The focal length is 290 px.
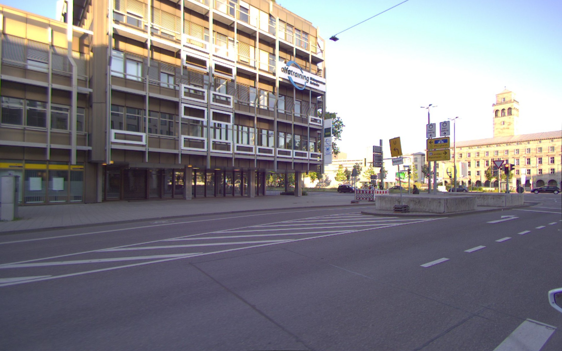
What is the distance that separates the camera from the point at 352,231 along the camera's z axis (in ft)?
27.4

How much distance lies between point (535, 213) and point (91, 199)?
28.5m

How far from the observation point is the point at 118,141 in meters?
21.2

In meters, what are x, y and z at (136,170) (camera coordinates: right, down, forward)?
(-16.10, -0.74, 31.63)

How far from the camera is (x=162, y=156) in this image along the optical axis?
23.3 m

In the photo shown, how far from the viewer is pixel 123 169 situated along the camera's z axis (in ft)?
101

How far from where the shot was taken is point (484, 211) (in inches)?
571

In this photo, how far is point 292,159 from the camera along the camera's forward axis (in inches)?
1241

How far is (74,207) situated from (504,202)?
27.4m

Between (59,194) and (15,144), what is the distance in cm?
436

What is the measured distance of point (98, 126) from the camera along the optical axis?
20542 mm

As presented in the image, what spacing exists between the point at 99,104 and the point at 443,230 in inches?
889

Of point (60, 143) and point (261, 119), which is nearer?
point (60, 143)

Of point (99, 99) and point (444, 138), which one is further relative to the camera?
point (99, 99)

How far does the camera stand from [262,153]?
3000 centimetres

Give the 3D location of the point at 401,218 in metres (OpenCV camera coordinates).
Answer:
(4.61, 1.55, 11.24)

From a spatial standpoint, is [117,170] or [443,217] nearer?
[443,217]

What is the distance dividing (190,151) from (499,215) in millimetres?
20758

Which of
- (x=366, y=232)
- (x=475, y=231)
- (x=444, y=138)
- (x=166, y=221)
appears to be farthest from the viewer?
(x=444, y=138)

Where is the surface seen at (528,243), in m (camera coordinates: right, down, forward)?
(6.02, 1.56, 7.08)

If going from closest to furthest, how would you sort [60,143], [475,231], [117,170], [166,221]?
[475,231] < [166,221] < [60,143] < [117,170]

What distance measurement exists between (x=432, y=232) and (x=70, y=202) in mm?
23103

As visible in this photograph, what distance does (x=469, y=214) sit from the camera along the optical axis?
13.1 meters
